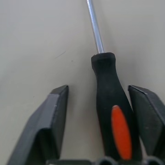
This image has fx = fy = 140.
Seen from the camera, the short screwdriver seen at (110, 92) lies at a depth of 8.9 cm.
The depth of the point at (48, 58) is 11.0 cm.
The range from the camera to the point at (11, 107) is 10.1 cm.
